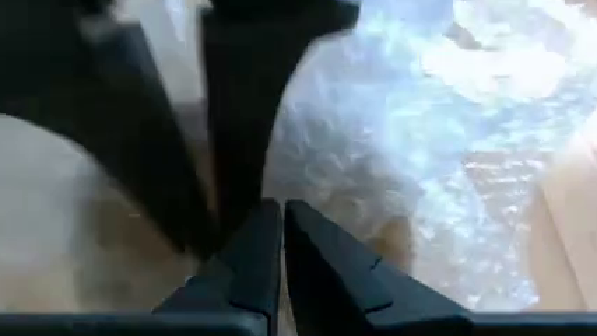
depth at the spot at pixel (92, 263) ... 6.9 in.
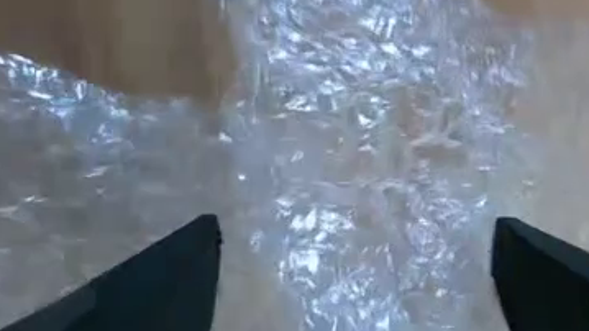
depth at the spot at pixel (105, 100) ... 4.2 in.
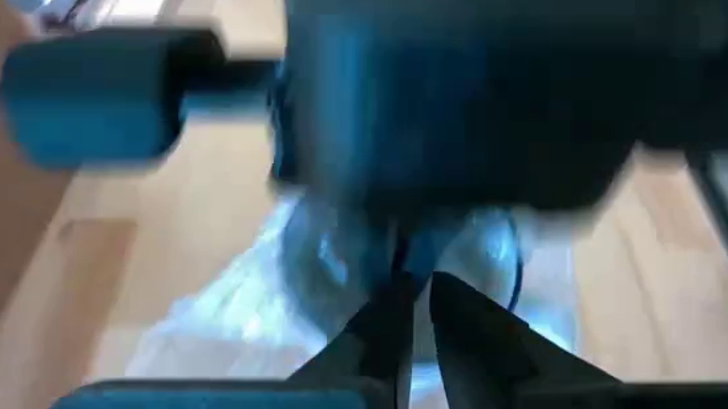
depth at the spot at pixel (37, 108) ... 3.8 in.
